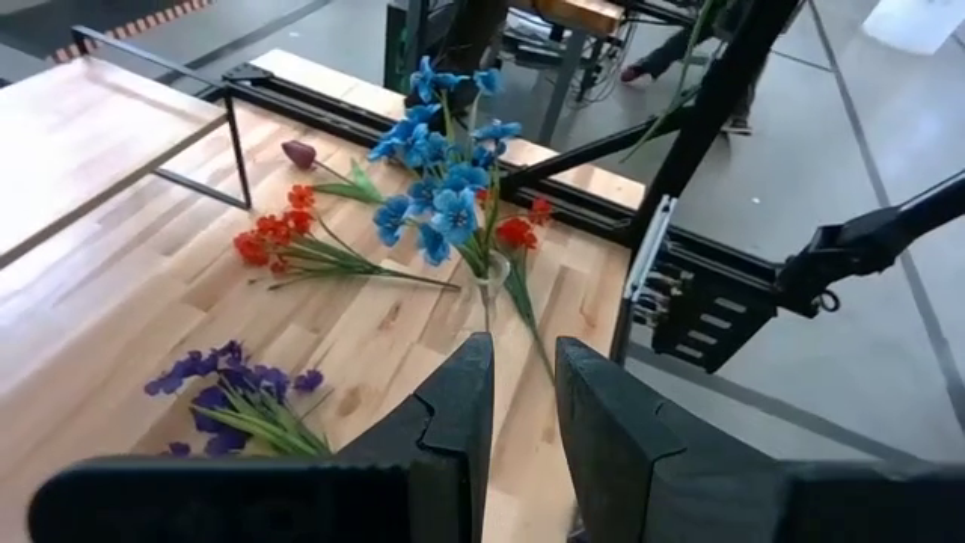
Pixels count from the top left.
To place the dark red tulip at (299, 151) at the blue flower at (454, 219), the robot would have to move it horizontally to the right in the image.
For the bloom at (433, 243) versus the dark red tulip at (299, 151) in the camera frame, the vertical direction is down.
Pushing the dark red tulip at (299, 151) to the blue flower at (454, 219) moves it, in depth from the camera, closer
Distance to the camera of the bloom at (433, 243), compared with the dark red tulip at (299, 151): closer.
